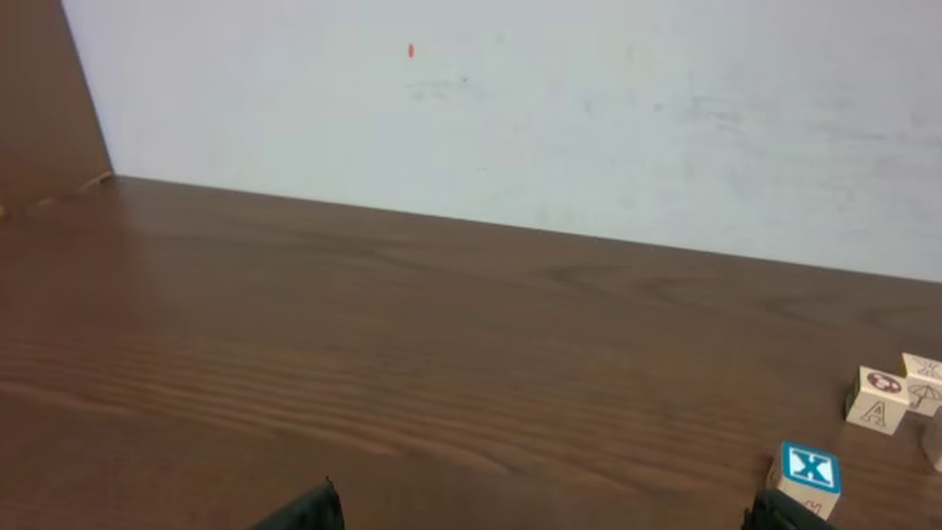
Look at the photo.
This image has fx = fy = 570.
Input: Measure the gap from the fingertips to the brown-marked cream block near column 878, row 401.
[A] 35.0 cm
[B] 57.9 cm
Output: [A] 35.0 cm
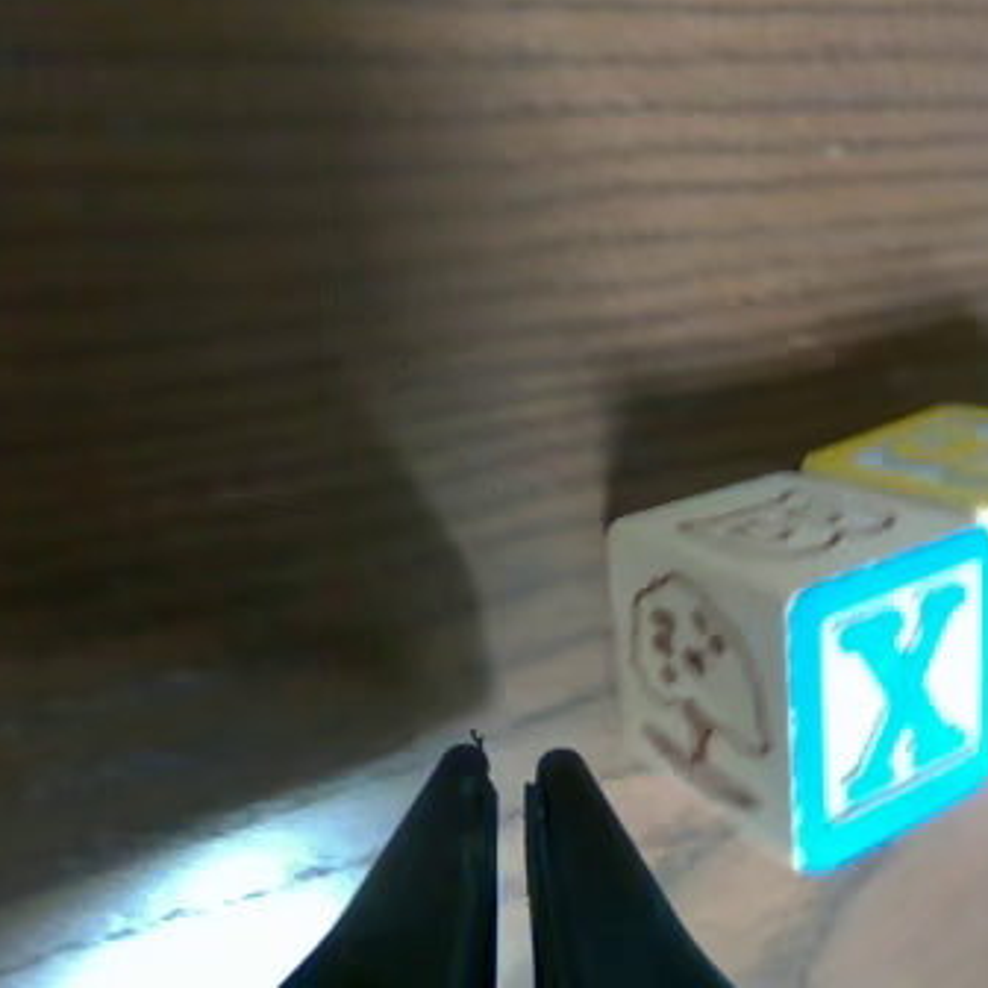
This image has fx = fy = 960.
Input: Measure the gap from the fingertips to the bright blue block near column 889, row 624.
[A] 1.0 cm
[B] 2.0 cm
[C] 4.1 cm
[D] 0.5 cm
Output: [C] 4.1 cm
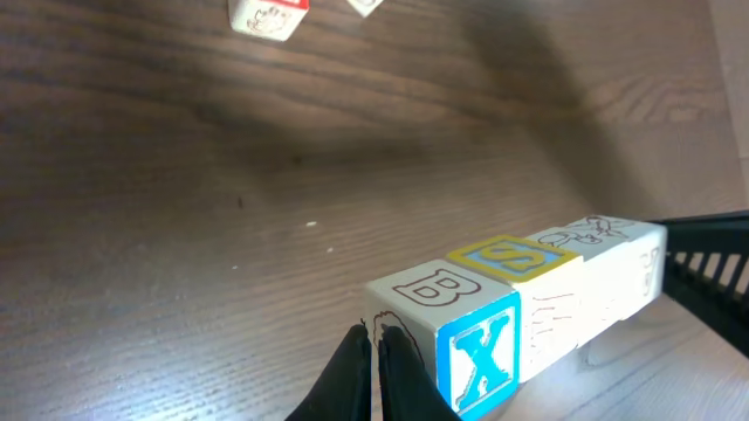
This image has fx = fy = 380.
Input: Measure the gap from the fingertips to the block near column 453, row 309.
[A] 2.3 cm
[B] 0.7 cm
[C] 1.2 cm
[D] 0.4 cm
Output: [A] 2.3 cm
